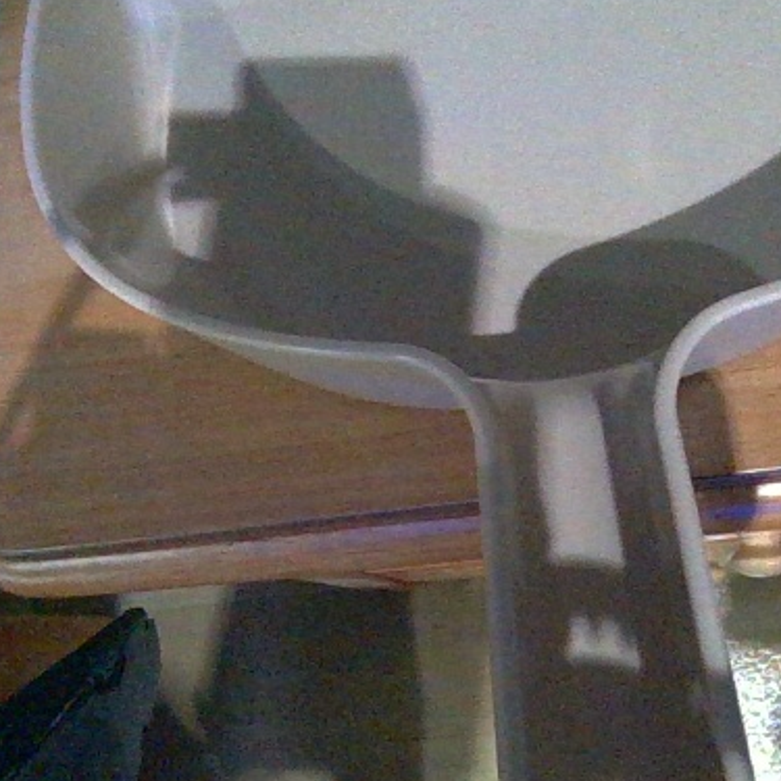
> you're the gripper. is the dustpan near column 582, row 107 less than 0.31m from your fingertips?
Yes
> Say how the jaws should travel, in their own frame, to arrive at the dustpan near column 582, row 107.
0.033m to the right, 0.045m up, 0.143m forward
